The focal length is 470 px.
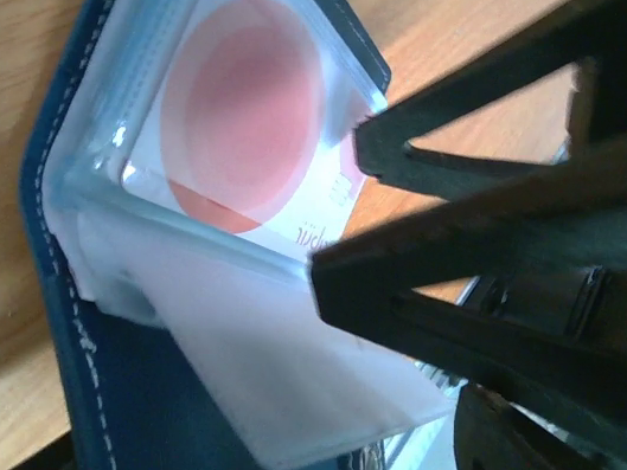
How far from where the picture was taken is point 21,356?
0.310 feet

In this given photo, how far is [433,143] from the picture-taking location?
0.224 m

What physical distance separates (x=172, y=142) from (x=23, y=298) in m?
0.044

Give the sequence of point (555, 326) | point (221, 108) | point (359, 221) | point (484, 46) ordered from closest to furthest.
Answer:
point (221, 108)
point (359, 221)
point (484, 46)
point (555, 326)

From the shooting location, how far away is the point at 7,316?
9.0 centimetres

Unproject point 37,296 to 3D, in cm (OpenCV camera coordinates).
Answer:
(-5.7, 1.3, 9.4)

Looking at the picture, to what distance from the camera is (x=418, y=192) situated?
0.133 metres

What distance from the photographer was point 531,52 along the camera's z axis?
4.22 inches

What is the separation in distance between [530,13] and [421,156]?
0.212m

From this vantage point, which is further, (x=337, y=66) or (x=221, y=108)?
(x=337, y=66)

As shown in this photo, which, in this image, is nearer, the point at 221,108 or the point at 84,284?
the point at 84,284

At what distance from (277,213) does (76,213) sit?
5.8cm

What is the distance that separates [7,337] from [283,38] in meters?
0.095

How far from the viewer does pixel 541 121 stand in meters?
0.380

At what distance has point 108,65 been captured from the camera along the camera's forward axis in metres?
0.088

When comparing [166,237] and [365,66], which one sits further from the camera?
[365,66]

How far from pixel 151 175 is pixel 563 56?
0.096m

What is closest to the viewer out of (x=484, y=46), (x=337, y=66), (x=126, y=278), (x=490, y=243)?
(x=490, y=243)

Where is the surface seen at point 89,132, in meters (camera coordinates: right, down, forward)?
(-0.043, -0.020, 0.088)

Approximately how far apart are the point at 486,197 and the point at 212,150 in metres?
0.069

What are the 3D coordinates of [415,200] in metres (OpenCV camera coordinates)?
(0.049, -0.017, 0.227)

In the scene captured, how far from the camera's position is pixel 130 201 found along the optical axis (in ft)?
0.318

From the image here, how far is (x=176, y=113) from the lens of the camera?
0.102 metres
